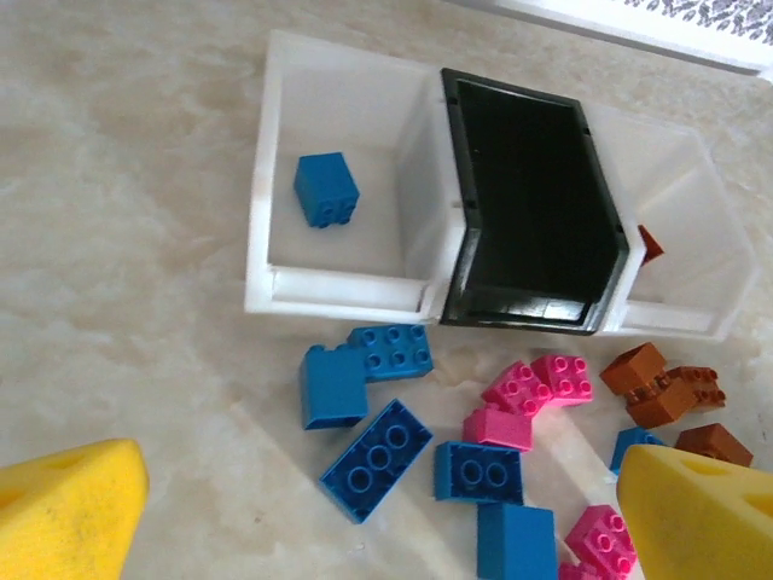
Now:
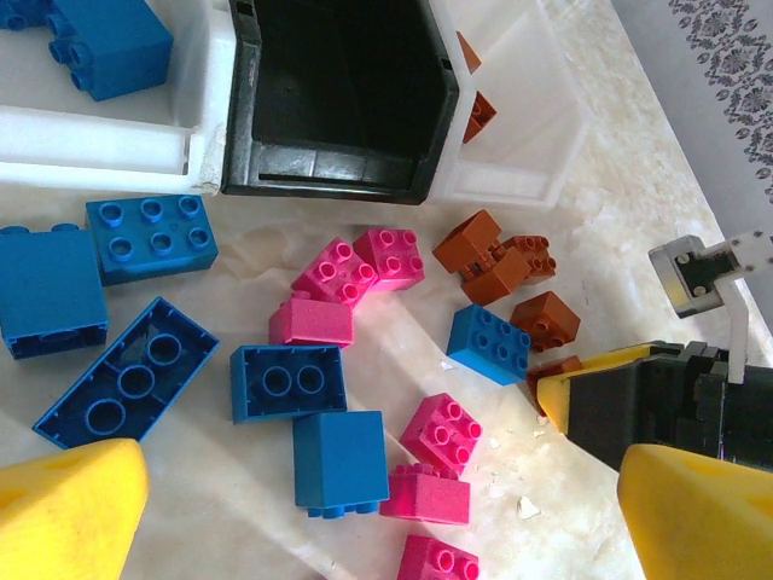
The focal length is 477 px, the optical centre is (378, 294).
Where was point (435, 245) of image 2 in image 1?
[602, 369]
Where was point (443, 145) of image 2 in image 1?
[614, 291]
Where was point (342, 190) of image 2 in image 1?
[526, 323]
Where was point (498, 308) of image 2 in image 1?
[662, 433]
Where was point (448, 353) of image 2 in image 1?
[612, 468]
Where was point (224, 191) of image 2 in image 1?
[441, 323]
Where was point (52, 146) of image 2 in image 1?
[344, 294]
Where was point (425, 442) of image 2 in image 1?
[589, 546]
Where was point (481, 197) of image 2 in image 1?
[647, 331]
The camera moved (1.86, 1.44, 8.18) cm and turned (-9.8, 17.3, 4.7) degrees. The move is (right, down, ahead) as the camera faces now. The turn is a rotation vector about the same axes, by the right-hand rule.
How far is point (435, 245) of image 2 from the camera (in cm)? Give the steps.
In image 1: (602, 369)
Lens distortion: small
Corrected for the turn = (602, 369) rotated by (9.8, -17.3, -4.7) degrees = (444, 272)
Shift in y = 272 - 245 = 27 px
Pixels from centre = 272 - 294 = -22 px
Depth = (focal length * move down - pixels from centre * move ahead) / shift = (477 * 1.44 - (-22) * 8.18) / 27 = (686.88 - (-179.96)) / 27 = 866.84 / 27 = 32.1 cm
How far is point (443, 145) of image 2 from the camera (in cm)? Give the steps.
In image 1: (614, 291)
Lens distortion: small
Corrected for the turn = (614, 291) rotated by (9.8, -17.3, -4.7) degrees = (452, 200)
Shift in y = 200 - 145 = 55 px
Pixels from centre = 200 - 294 = -94 px
Depth = (focal length * move down - pixels from centre * move ahead) / shift = (477 * 1.44 - (-94) * 8.18) / 55 = (686.88 - (-768.92)) / 55 = 1455.8 / 55 = 26.5 cm
